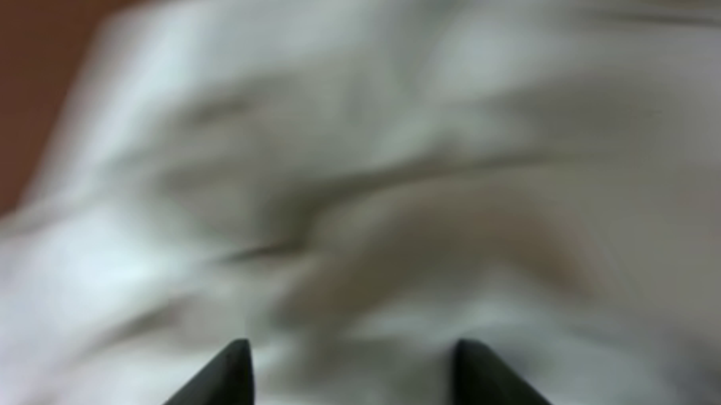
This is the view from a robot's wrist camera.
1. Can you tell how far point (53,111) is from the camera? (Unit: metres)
0.174
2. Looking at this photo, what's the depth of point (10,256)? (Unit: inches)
7.5
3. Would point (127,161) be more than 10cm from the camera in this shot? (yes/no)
Yes.
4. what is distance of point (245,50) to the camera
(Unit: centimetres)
13.3
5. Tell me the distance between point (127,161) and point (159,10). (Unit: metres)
0.046
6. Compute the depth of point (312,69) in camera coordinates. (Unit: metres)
0.124
